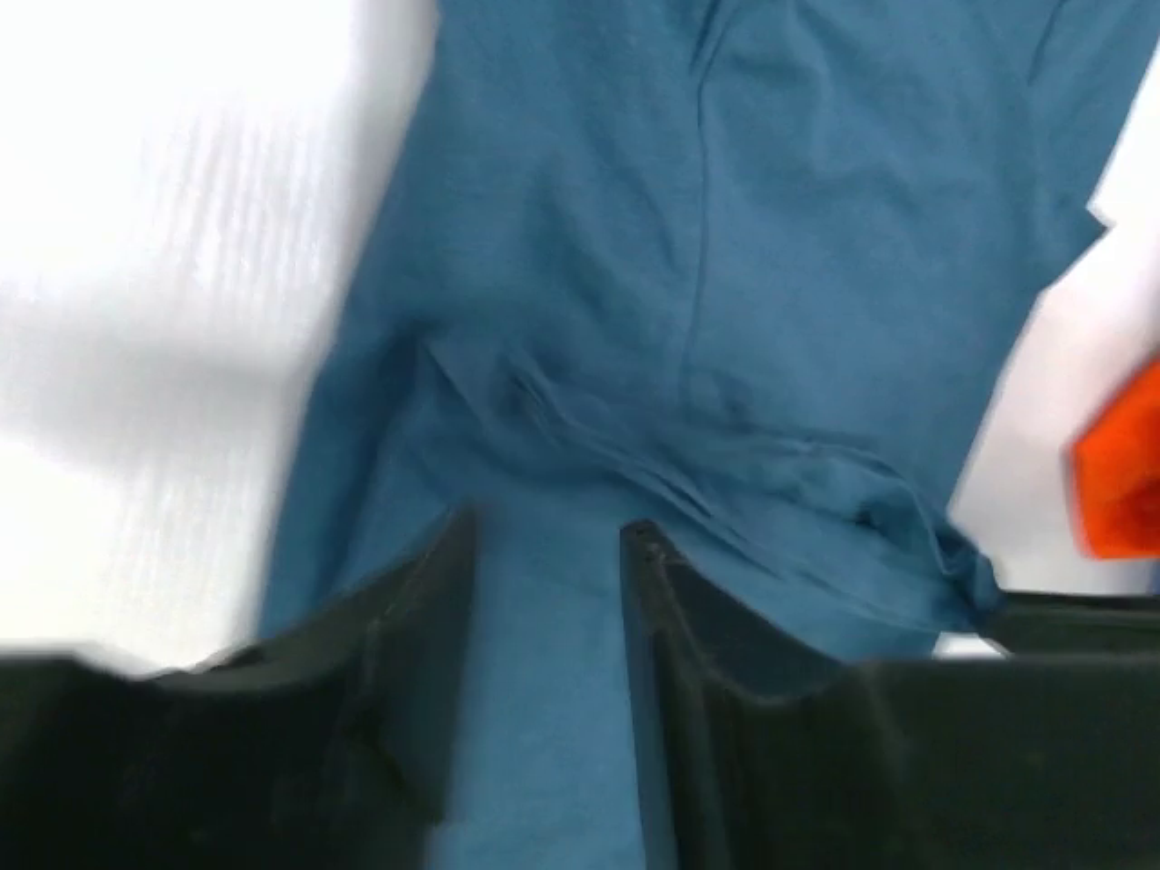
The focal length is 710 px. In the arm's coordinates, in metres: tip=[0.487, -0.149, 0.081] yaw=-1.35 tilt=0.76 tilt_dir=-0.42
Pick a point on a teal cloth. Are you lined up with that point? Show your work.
Teal cloth: pixel (546, 599)
Spot straight below the gripper: (472, 469)
Error right in the picture ≈ 0.022 m
Error up in the picture ≈ -0.045 m
Picture right, in the arm's axes = (cos(yaw), sin(yaw)) = (cos(-1.35), sin(-1.35)) = (0.219, -0.976)
Picture up, in the arm's axes = (-sin(yaw), cos(yaw)) = (0.976, 0.219)
Move = error right * picture right + error up * picture up = 0.022 * (0.219, -0.976) + (-0.045) * (0.976, 0.219) = (-0.039, -0.031) m
New position = tip + move = (0.487, -0.149) + (-0.039, -0.031) = (0.448, -0.180) m
Length of the move = sqrt((-0.039)^2 + (-0.031)^2) = 0.050 m
Lined up (within 0.02 m)? 0.050 >= 0.02, so no
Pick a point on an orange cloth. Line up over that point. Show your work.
Orange cloth: pixel (1121, 455)
Spot straight below the gripper: (472, 469)
Error right in the picture ≈ 0.349 m
Error up in the picture ≈ -0.050 m
Picture right, in the arm's axes = (cos(yaw), sin(yaw)) = (cos(-1.35), sin(-1.35)) = (0.219, -0.976)
Picture up, in the arm's axes = (-sin(yaw), cos(yaw)) = (0.976, 0.219)
Move = error right * picture right + error up * picture up = 0.349 * (0.219, -0.976) + (-0.050) * (0.976, 0.219) = (0.028, -0.352) m
New position = tip + move = (0.487, -0.149) + (0.028, -0.352) = (0.515, -0.501) m
Length of the move = sqrt(0.028^2 + (-0.352)^2) = 0.353 m
Lined up to begin with (within 0.02 m)? 0.353 >= 0.02, so no
